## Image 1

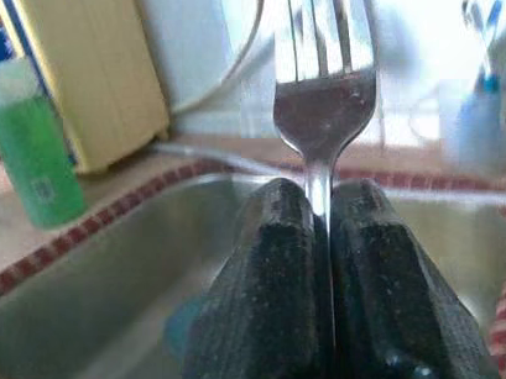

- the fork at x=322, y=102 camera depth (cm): 11.9
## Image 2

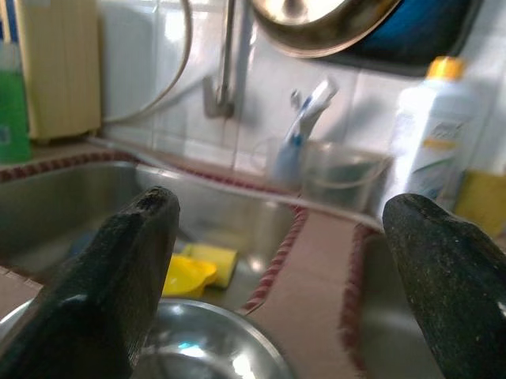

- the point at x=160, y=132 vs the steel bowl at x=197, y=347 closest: steel bowl at x=197, y=347
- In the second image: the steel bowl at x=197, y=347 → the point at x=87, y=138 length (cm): 57.9
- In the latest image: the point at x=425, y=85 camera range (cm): 41.2
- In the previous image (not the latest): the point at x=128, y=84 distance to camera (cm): 63.2
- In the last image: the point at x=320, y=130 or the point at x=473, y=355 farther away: point at x=320, y=130
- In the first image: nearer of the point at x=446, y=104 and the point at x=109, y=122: point at x=446, y=104
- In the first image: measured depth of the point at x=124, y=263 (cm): 55.9
